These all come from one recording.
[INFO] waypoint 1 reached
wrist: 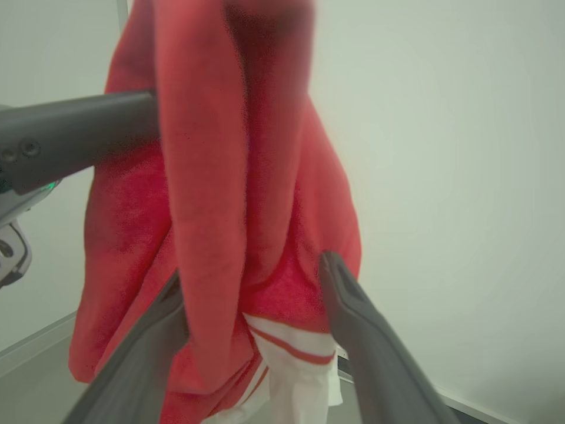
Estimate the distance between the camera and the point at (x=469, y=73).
456 millimetres
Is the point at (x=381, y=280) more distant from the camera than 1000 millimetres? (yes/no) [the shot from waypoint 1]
no
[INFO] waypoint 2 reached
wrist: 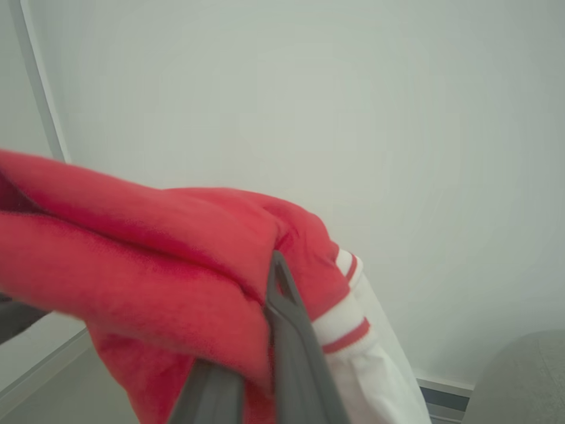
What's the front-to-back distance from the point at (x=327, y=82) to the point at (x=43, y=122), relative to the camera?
195 millimetres
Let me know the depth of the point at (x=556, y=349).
374 millimetres
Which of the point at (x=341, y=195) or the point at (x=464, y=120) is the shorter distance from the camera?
the point at (x=464, y=120)
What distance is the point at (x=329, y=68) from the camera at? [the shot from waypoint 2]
508 millimetres
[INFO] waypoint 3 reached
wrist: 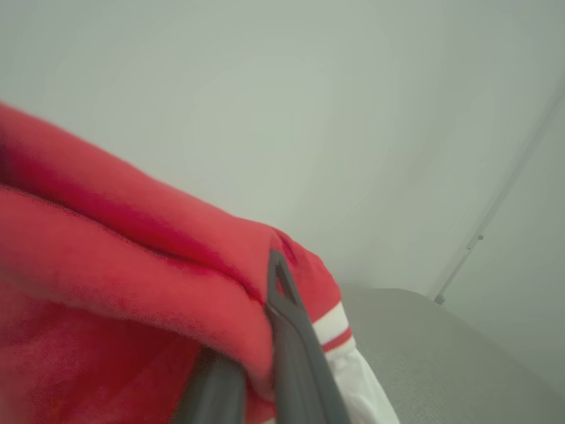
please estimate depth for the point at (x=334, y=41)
553 millimetres
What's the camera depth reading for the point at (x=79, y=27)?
371 millimetres
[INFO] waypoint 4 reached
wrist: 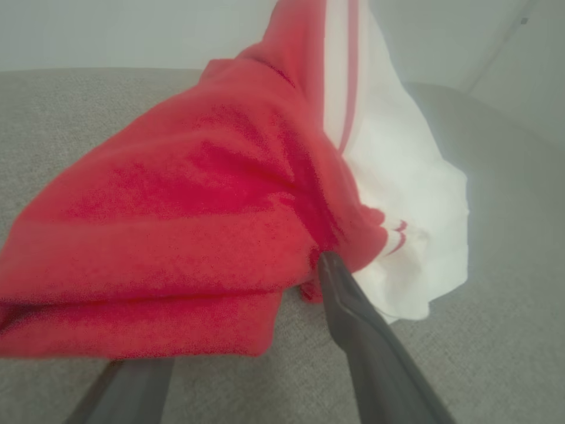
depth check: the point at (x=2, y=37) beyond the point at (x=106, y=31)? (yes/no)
no
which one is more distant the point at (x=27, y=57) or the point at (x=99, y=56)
the point at (x=99, y=56)
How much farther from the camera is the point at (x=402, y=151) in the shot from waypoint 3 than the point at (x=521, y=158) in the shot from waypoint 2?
253 millimetres
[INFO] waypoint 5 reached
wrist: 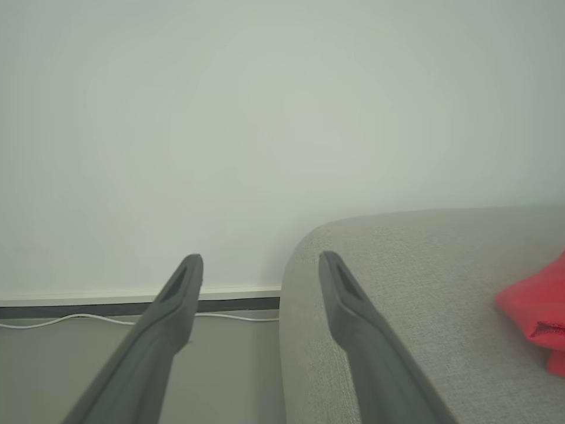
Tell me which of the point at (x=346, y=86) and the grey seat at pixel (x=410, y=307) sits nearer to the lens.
the grey seat at pixel (x=410, y=307)
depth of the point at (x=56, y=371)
548 millimetres
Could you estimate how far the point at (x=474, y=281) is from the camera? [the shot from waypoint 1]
519 millimetres
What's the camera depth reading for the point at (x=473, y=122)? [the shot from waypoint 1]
467 millimetres
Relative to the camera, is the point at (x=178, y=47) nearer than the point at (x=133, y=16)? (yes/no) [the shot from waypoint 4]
no
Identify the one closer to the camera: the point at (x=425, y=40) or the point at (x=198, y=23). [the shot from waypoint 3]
the point at (x=198, y=23)
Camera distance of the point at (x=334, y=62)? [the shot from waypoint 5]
464 millimetres
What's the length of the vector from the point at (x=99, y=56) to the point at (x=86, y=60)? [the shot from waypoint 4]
18 millimetres
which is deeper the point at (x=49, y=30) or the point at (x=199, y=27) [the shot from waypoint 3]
the point at (x=199, y=27)
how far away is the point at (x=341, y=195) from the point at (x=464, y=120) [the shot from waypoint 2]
218 millimetres
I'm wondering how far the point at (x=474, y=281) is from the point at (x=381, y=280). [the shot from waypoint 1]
156 millimetres
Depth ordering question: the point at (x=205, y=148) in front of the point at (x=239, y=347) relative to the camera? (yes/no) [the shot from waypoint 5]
yes
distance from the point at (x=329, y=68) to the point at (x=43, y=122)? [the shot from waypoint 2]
726 millimetres
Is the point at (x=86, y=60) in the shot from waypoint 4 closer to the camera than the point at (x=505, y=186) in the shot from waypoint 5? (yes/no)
yes
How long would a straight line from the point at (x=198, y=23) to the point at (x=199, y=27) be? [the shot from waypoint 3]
5 millimetres
